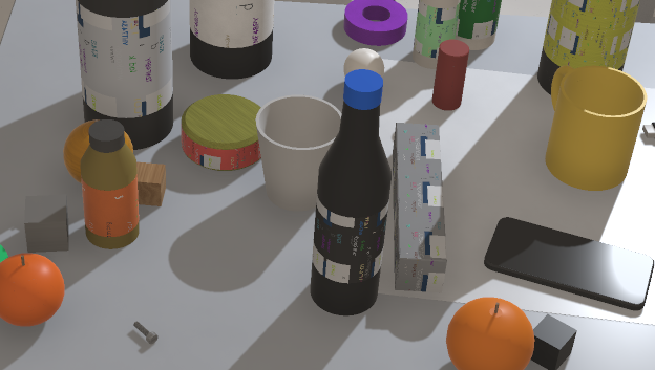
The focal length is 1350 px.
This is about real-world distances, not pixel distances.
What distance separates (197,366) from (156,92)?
30.2 cm

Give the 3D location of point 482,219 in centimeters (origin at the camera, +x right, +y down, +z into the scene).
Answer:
(14.7, 3.3, 127.2)

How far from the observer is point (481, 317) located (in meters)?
1.08

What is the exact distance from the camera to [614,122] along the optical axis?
4.128 ft

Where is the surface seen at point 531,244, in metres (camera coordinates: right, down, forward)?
(0.188, 0.055, 1.237)

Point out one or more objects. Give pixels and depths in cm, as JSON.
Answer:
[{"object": "cube", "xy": [46, 223], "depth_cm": 118.4}, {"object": "mug", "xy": [590, 136], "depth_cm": 127.3}, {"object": "phone", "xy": [570, 263], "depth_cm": 122.1}, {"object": "can", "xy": [220, 132], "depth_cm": 129.3}]

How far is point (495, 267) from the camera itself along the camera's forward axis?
1.21m

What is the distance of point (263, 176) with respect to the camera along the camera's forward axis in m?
1.30

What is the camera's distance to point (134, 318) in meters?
1.15

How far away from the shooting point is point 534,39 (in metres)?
1.51

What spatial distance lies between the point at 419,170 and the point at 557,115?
151mm

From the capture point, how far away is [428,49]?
4.715ft

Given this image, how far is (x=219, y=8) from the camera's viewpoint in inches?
53.59

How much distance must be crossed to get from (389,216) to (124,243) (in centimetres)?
24.9

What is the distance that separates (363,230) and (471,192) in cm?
22.9
